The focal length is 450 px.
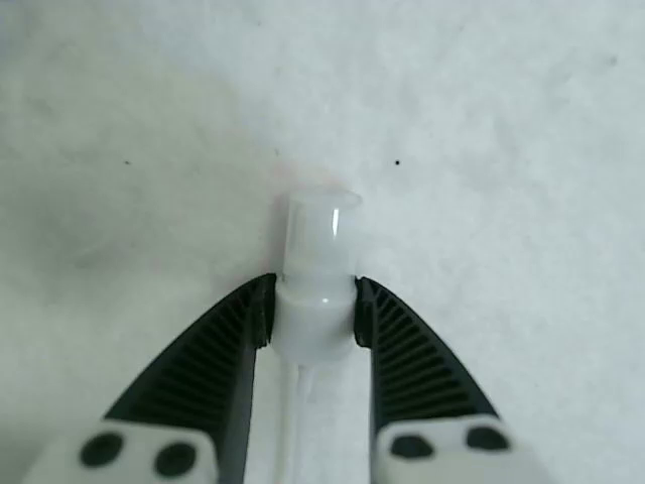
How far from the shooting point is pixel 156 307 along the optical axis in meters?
0.15

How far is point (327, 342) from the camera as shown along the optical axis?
5.24 inches

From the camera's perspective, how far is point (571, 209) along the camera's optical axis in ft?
0.46

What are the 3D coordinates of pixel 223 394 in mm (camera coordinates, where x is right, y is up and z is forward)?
(-22, -31, 93)

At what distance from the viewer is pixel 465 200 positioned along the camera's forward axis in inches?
5.48

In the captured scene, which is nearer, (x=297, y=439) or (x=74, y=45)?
(x=74, y=45)

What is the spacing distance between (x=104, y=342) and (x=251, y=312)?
69 millimetres

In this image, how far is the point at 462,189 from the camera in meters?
0.14

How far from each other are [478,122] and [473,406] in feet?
0.26

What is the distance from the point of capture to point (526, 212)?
14.1 cm

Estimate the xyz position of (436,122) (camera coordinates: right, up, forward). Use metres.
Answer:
(0.030, 0.034, 0.131)

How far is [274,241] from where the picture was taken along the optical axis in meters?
0.14

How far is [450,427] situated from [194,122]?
102 mm

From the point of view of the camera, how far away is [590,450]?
0.17 m
